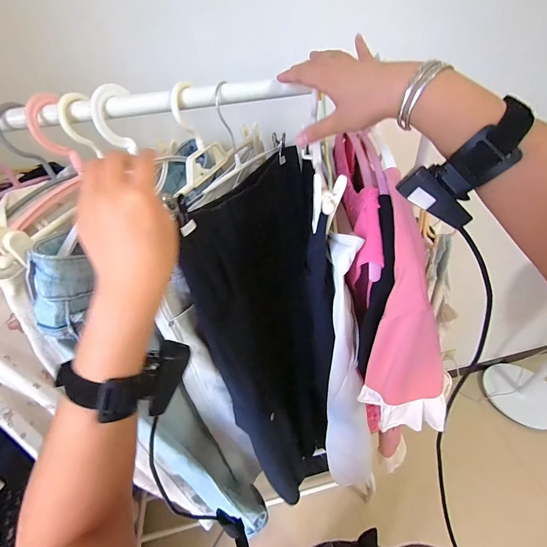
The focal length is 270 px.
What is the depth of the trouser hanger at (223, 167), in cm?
36.2
